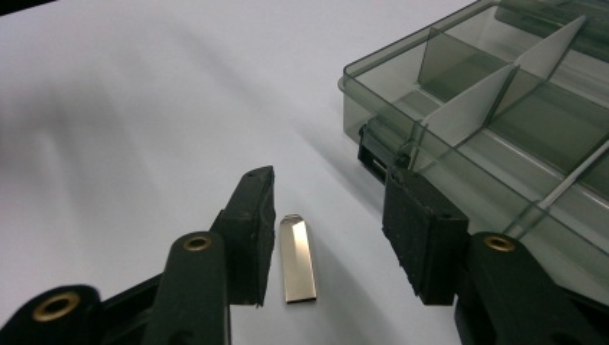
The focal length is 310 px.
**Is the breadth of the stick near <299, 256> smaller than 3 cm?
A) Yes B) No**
A) Yes

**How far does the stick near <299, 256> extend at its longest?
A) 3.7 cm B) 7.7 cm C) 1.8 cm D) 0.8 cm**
A) 3.7 cm

